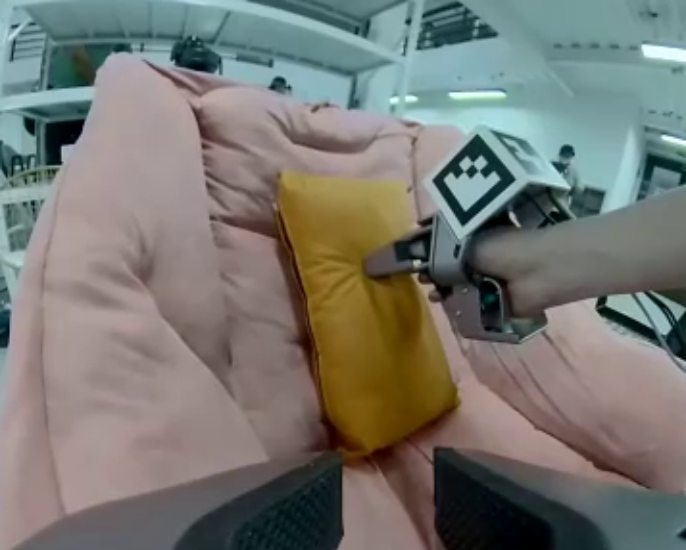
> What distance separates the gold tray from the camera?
I can't spot any gold tray.
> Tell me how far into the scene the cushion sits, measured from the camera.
31.5 centimeters.
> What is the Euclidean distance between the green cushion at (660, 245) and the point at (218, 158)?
No green cushion in view, so I can't say.
